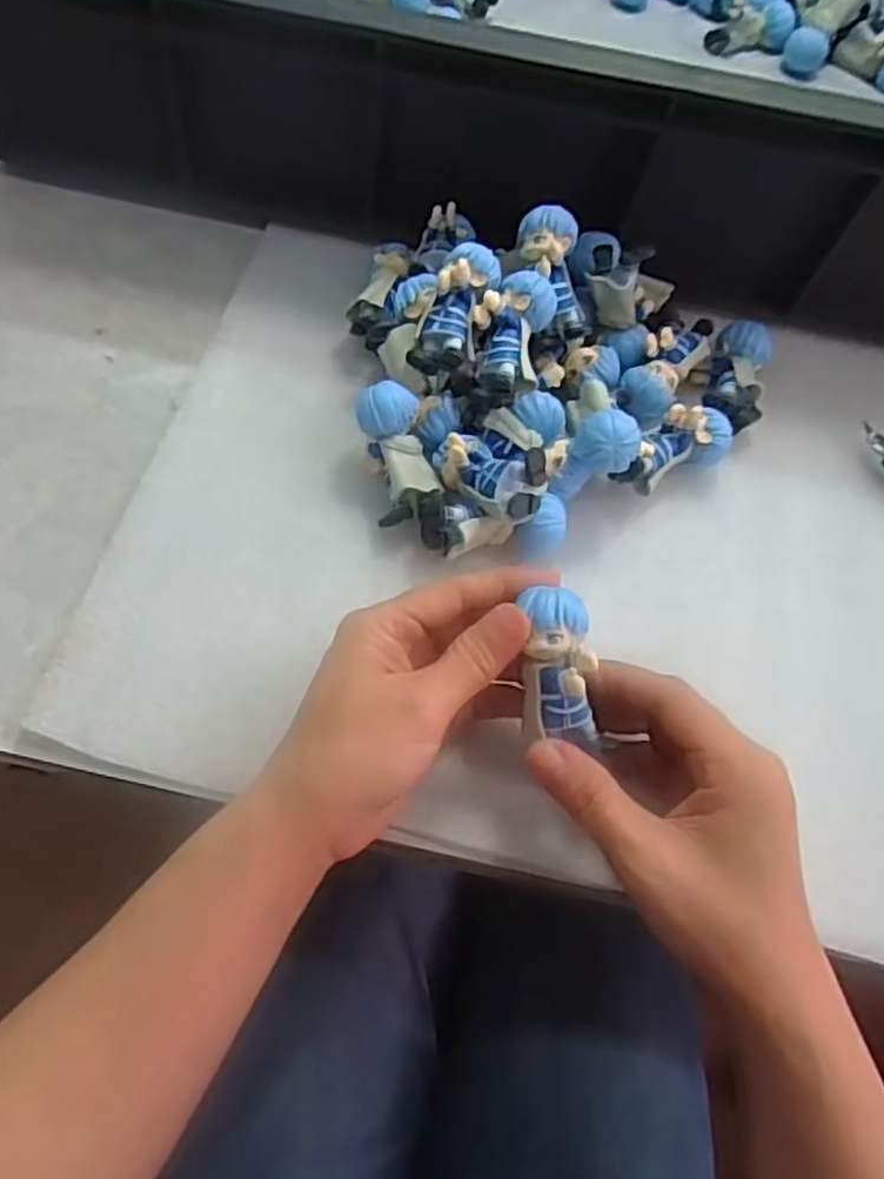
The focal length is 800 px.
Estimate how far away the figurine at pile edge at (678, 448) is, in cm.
37.9
